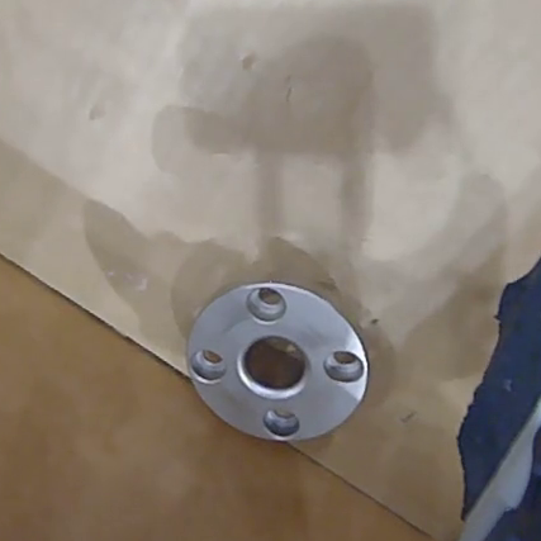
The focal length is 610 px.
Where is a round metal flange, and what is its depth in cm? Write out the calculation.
Position in the image: (273, 357)
Endpoints: (215, 300), (339, 424)
Size in the image = √((339 - 215)² + (424 - 300)²) = 175 px
Real size ≈ 5.7 cm
Depth = focal length · real size / size in the image = 610 · 5.7 / 175 = 19.9 cm
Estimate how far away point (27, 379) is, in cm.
18.5
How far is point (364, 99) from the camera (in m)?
0.170
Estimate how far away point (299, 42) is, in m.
0.168
